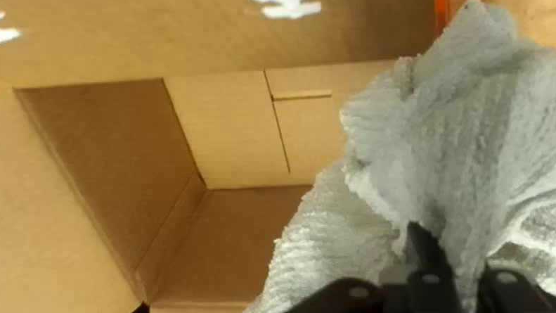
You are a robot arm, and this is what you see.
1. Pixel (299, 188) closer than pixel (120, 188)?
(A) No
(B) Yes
A
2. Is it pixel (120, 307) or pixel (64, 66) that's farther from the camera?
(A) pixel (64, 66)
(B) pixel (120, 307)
B
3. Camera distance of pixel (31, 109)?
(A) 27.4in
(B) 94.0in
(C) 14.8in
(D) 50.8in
C
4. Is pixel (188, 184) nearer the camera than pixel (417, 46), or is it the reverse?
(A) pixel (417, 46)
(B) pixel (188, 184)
A
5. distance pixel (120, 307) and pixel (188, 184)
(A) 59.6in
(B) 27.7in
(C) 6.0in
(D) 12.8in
C
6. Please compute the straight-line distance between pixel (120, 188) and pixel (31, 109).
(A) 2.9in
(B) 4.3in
B
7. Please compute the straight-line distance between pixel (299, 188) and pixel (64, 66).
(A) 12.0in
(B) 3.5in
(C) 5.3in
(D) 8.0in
A
